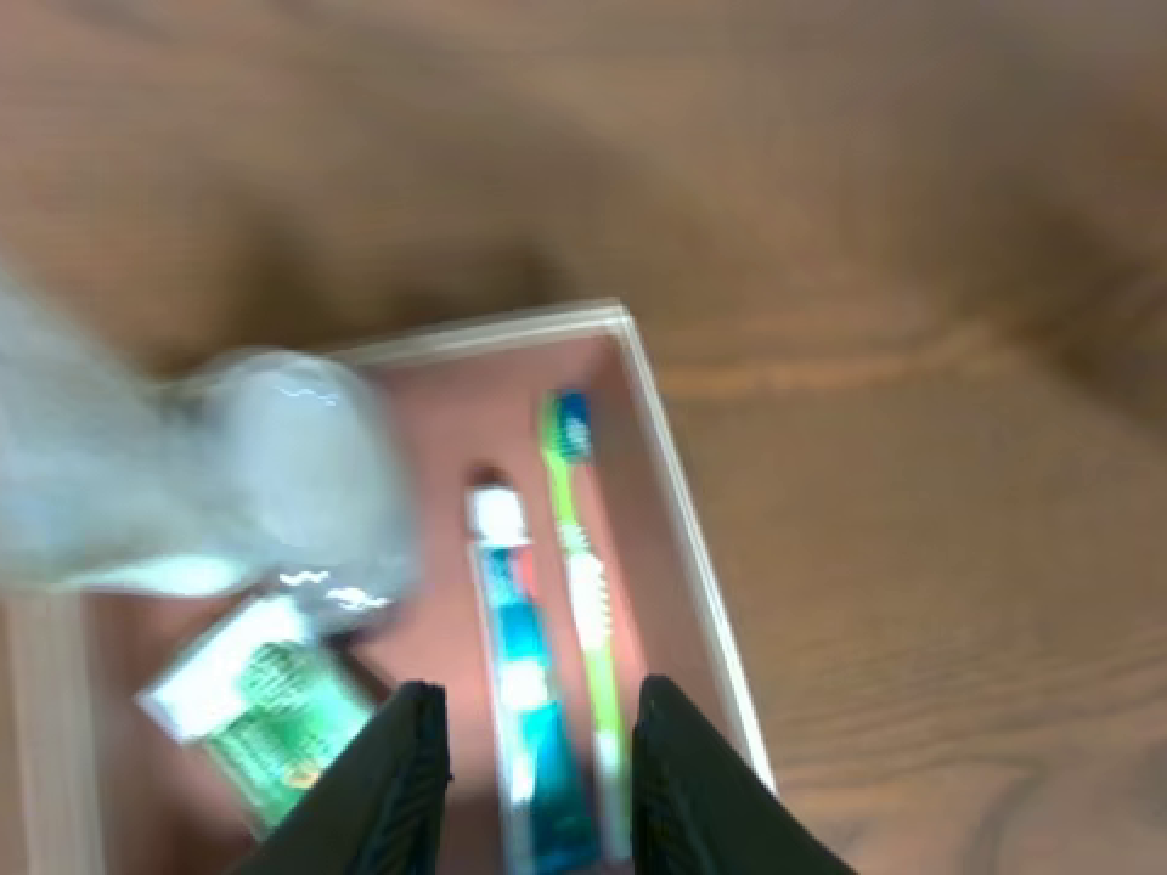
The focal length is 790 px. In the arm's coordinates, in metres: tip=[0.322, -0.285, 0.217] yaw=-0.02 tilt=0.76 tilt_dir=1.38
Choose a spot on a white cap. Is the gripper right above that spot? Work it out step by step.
White cap: at (494, 499)
Going straight down, the gripper lands at: (422, 686)
Offset right in the picture ≈ 0.026 m
Offset up in the picture ≈ 0.073 m
Picture right, in the arm's axes = (cos(yaw), sin(yaw)) = (cos(-0.02), sin(-0.02)) = (1.000, -0.020)
Picture up, in the arm's axes = (-sin(yaw), cos(yaw)) = (0.020, 1.000)
Move = offset right × picture right + offset up × picture up = 0.026 × (1.000, -0.020) + 0.073 × (0.020, 1.000) = (0.027, 0.072) m
Target = tip + move = (0.322, -0.285) + (0.027, 0.072) = (0.349, -0.213) m
Distance to move = √(0.027² + 0.072²) = 0.077 m
Lined up (within 0.02 m)? 0.077 ≥ 0.02, so no
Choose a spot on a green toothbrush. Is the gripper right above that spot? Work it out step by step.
Green toothbrush: at (565, 411)
Going straight down, the gripper lands at: (422, 686)
Offset right in the picture ≈ 0.055 m
Offset up in the picture ≈ 0.111 m
Picture right, in the arm's axes = (cos(yaw), sin(yaw)) = (cos(-0.02), sin(-0.02)) = (1.000, -0.020)
Picture up, in the arm's axes = (-sin(yaw), cos(yaw)) = (0.020, 1.000)
Move = offset right × picture right + offset up × picture up = 0.055 × (1.000, -0.020) + 0.111 × (0.020, 1.000) = (0.057, 0.110) m
Target = tip + move = (0.322, -0.285) + (0.057, 0.110) = (0.379, -0.175) m
Distance to move = √(0.057² + 0.110²) = 0.124 m
Lined up (within 0.02 m)? 0.124 ≥ 0.02, so no
